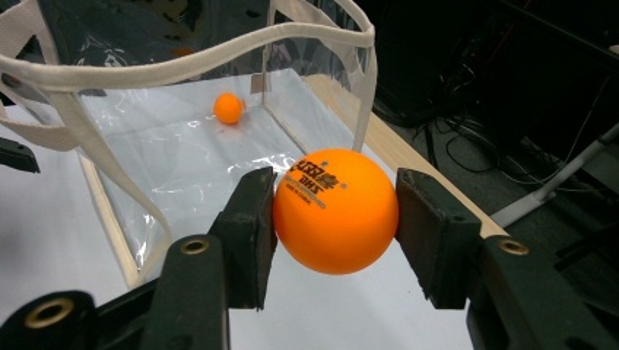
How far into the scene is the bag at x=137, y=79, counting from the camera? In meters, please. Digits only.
0.14

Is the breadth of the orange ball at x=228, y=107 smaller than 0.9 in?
Nope

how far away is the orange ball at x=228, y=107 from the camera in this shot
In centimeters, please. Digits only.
42

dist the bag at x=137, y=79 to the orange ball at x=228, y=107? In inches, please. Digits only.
11

